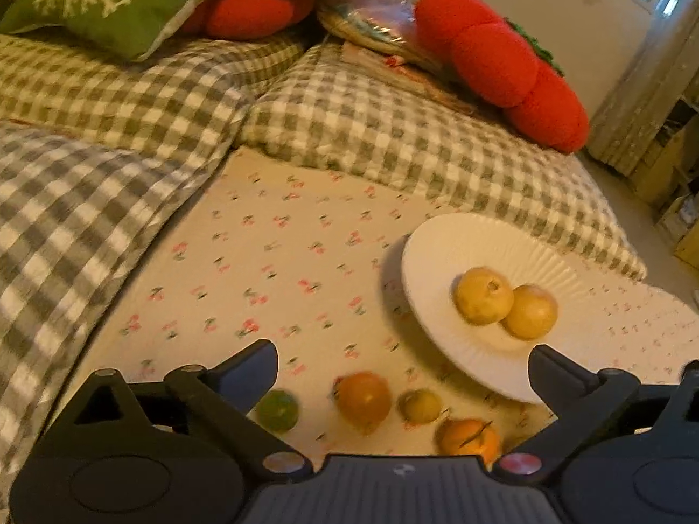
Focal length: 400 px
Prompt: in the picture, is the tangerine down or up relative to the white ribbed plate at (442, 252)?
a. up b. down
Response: b.

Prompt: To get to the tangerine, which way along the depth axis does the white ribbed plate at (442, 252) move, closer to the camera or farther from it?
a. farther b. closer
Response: b.

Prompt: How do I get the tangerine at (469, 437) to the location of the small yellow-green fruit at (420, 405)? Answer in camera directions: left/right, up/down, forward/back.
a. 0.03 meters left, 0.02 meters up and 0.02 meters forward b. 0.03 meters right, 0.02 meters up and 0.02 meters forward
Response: a.

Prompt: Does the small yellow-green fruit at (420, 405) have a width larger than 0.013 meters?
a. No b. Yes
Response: b.

